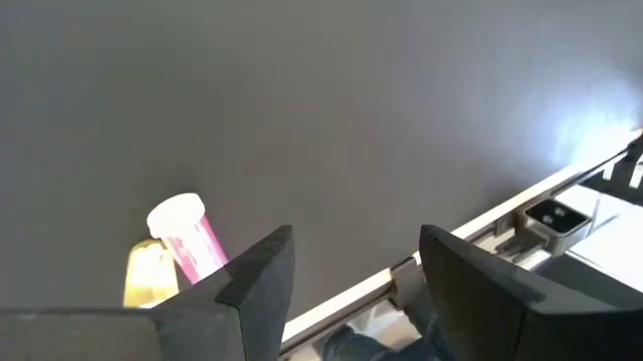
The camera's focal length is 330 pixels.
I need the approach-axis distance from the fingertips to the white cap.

52 mm.

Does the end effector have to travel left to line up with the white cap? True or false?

true

